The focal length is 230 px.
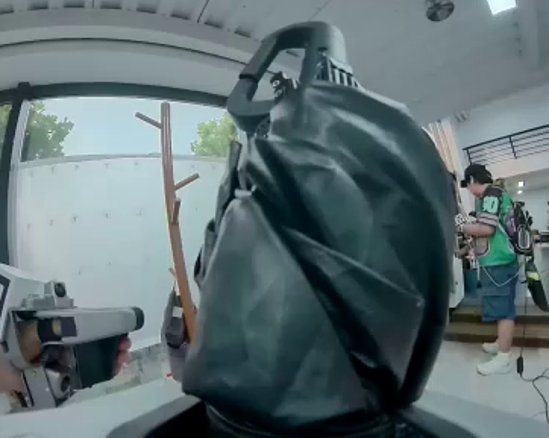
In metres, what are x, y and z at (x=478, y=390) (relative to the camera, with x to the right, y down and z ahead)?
(1.456, 1.143, 0.957)

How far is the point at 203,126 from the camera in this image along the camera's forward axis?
1822 mm

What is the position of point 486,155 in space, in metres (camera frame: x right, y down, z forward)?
(4.812, -1.763, 4.171)

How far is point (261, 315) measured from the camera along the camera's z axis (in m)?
0.063

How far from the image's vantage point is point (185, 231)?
1546 millimetres

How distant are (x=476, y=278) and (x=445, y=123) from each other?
12.983ft

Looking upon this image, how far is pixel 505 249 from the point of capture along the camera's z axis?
47.39 inches

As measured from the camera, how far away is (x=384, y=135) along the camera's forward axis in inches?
2.93

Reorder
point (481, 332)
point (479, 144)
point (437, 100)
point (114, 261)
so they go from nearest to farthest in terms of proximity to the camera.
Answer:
point (114, 261), point (481, 332), point (437, 100), point (479, 144)

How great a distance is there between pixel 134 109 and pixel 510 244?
114.00 inches

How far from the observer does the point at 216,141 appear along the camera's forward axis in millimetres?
1845

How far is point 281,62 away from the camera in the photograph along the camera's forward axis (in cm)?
175.2

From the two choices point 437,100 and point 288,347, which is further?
point 437,100

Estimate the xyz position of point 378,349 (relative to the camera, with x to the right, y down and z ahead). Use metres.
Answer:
(0.032, 0.040, 0.059)

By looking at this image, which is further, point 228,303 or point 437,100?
point 437,100

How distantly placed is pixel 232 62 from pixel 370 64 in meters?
1.293

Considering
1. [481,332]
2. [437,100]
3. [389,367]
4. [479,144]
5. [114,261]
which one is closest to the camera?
[389,367]

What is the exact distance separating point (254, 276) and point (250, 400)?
39 millimetres

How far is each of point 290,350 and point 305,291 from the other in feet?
0.060

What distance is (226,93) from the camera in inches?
72.62

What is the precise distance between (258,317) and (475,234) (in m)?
1.972

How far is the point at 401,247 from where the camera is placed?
6.8 centimetres

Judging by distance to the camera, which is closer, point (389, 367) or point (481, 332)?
point (389, 367)
